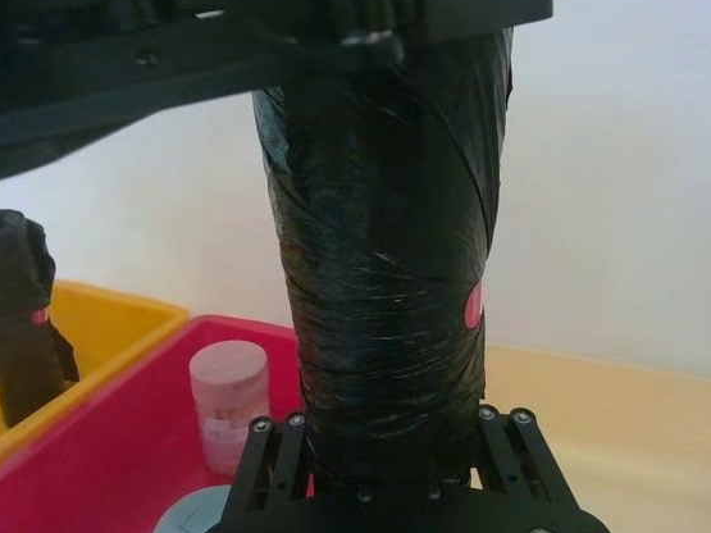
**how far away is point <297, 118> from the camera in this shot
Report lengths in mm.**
Maybe 87 millimeters.

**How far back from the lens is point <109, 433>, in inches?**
12.7 inches from the camera.

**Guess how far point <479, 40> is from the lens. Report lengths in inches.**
Somewhere near 3.3 inches.

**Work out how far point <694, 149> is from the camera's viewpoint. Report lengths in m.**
The depth is 0.342 meters.

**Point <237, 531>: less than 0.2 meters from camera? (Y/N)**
Y

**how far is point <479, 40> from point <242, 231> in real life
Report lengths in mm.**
My estimate is 422 millimeters.

